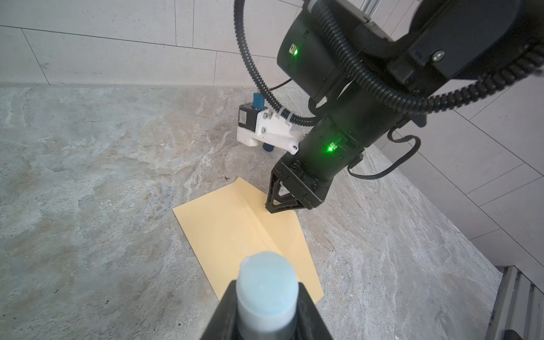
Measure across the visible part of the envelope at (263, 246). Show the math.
Real span ≈ 17.1 cm
Opposite edges: (205, 273), (301, 229)
Span in pixels = sqrt((301 - 205)^2 + (273 - 229)^2) = 106 px
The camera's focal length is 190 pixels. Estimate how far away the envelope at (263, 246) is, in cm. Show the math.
Distance from the camera = focal length * real span / span in pixels = 190 * 17.1 / 106 = 30.7 cm
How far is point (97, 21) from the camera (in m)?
0.343
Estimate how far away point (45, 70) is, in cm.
35.2
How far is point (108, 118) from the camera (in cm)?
34.4
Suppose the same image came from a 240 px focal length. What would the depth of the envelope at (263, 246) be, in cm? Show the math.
Distance from the camera = focal length * real span / span in pixels = 240 * 17.1 / 106 = 38.7 cm
